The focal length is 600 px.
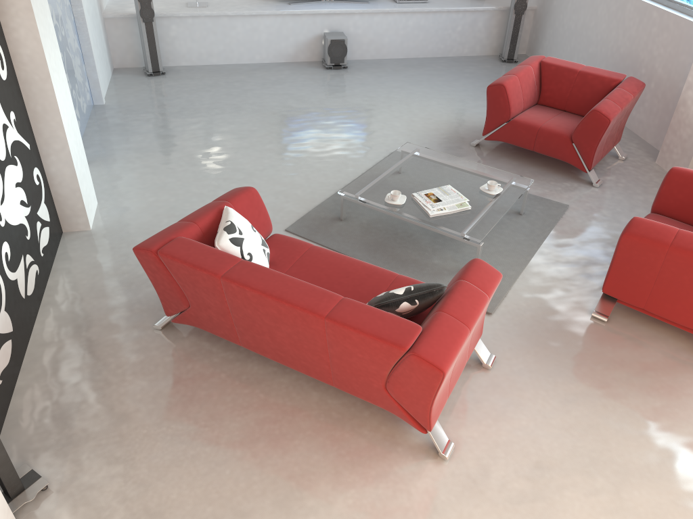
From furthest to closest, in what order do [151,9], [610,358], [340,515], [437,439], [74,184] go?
[151,9] → [74,184] → [610,358] → [437,439] → [340,515]

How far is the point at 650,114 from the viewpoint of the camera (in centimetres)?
607

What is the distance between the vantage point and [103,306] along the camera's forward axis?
3850mm

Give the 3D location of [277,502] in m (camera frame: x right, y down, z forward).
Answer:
(-0.32, 1.13, 2.79)

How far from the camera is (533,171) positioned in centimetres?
554

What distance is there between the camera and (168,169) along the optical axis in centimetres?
535

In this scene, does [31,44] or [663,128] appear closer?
[31,44]

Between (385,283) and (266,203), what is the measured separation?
1.80m

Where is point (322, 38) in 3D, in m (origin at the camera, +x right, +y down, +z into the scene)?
(-0.31, -2.85, 7.72)

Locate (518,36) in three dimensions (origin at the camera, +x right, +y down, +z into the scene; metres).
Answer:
(2.25, -2.93, 7.88)

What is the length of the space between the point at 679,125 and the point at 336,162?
10.3 ft

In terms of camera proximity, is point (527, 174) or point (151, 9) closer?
point (527, 174)

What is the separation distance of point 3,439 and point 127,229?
6.31 feet

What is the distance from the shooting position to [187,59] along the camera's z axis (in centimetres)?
753

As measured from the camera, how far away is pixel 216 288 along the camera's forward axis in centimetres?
304

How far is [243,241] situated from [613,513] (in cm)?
230

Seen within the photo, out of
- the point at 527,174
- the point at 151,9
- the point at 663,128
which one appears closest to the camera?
the point at 527,174

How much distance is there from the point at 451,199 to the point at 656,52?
3.14 meters

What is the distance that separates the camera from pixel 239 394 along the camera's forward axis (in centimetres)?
330

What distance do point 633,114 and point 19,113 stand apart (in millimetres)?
5720

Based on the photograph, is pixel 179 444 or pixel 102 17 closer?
pixel 179 444

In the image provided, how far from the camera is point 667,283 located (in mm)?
3608

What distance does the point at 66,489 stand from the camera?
9.21 ft
